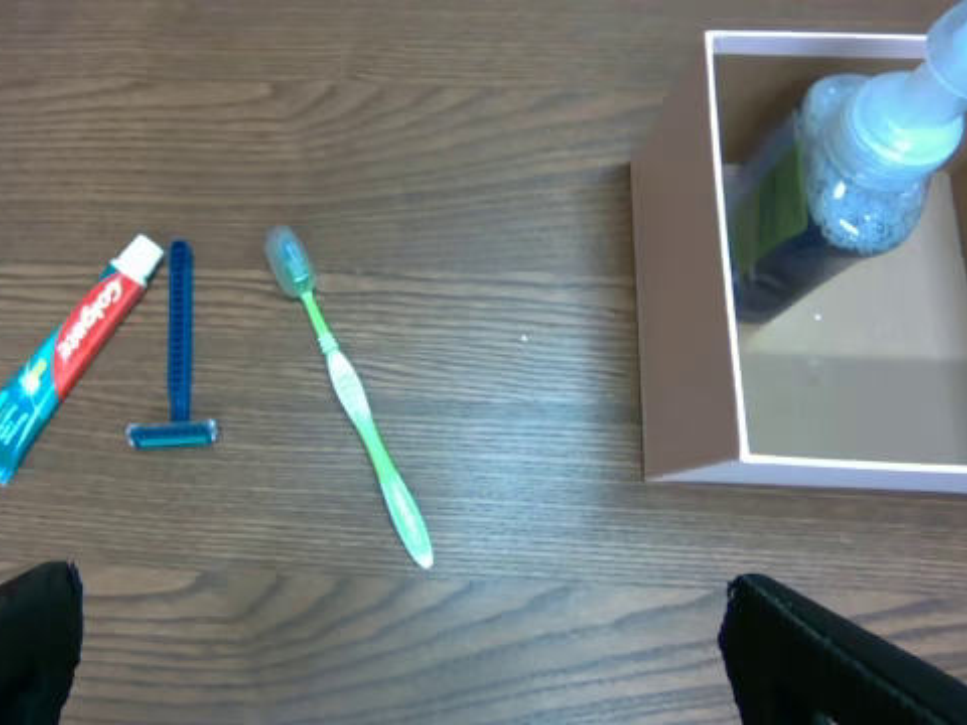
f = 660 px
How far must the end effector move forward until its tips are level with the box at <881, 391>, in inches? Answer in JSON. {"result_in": 9.1}
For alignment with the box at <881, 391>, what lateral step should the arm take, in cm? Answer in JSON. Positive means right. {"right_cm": 25.1}
